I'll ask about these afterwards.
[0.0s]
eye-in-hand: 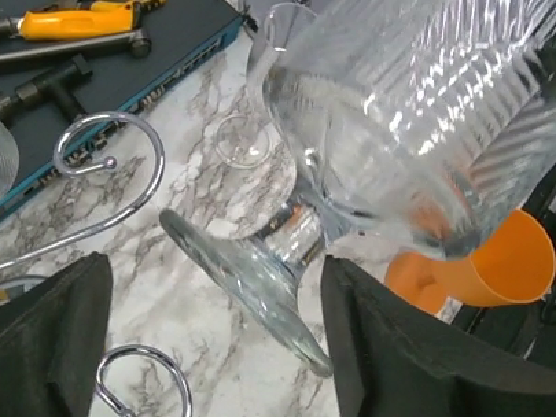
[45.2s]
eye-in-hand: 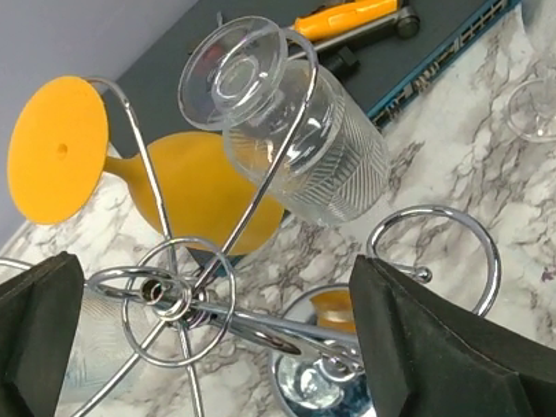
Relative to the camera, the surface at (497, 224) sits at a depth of 20.0 inches.
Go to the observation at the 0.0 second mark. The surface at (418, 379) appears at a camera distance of 3.2 inches.
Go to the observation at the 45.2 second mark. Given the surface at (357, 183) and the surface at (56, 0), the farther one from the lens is the surface at (56, 0).
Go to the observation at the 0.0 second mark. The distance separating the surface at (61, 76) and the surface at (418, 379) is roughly 20.5 inches.
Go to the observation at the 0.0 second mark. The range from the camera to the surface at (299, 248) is 5.1 inches.
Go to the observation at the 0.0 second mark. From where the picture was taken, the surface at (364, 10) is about 4.6 inches away.
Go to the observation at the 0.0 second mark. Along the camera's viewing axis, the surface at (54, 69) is 20.4 inches out.
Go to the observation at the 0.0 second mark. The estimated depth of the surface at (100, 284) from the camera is 5.6 inches.
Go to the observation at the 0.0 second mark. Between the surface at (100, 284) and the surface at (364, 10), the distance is 3.8 inches.
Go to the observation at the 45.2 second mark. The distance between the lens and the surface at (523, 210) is 19.9 inches.
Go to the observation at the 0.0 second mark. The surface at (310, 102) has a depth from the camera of 4.6 inches.
